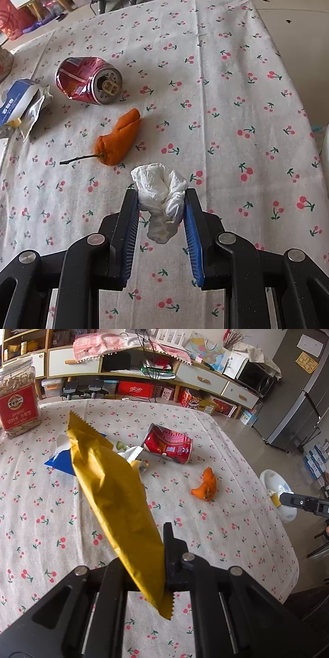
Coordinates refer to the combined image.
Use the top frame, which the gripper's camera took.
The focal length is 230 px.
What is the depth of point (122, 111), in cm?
27.4
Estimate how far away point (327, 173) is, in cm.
19.1
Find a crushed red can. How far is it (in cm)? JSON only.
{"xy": [86, 80], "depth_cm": 27.4}
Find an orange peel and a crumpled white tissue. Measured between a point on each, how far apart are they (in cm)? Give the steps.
Orange peel: pixel (119, 141), depth ≈ 23.4 cm
Crumpled white tissue: pixel (162, 196), depth ≈ 11.4 cm
Gap in the image plane ≈ 5.1 cm
Depth gap = 23.4 - 11.4 = 12.0 cm
Straight-line distance = sqrt(gap in the image plane^2 + depth gap^2) = sqrt(5.1^2 + 12.0^2) = 13.0 cm
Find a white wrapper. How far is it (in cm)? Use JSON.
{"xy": [37, 112], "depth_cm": 29.3}
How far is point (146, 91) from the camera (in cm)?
27.7
